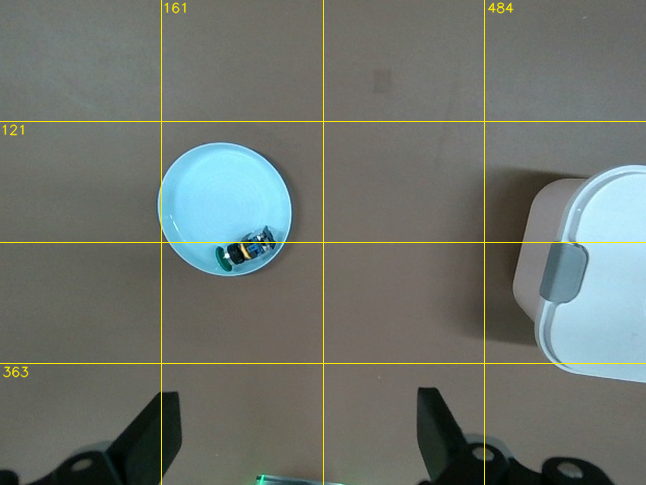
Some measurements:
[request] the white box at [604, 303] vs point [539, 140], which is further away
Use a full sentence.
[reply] Out of the white box at [604, 303] and point [539, 140], the one further from the camera is point [539, 140].
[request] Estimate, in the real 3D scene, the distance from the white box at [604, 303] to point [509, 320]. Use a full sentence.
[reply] The Euclidean distance from the white box at [604, 303] to point [509, 320] measures 0.177 m.
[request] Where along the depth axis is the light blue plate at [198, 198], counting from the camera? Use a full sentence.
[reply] The range from the camera to the light blue plate at [198, 198] is 0.570 m.
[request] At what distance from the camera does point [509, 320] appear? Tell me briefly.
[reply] The distance between the lens and point [509, 320] is 0.599 m.
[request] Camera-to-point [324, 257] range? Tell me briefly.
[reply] Point [324, 257] has a depth from the camera of 0.588 m.
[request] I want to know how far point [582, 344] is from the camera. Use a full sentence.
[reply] By my estimate, point [582, 344] is 0.443 m from the camera.
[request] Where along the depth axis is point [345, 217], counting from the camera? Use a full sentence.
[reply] From the viewpoint of this photo, point [345, 217] is 0.574 m away.
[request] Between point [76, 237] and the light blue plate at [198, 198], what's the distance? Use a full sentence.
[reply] Taking depth into account, point [76, 237] and the light blue plate at [198, 198] are 0.199 m apart.
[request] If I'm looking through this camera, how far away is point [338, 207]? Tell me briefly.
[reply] The camera is separated from point [338, 207] by 0.572 m.
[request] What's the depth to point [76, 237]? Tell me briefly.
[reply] The distance from the camera to point [76, 237] is 0.594 m.
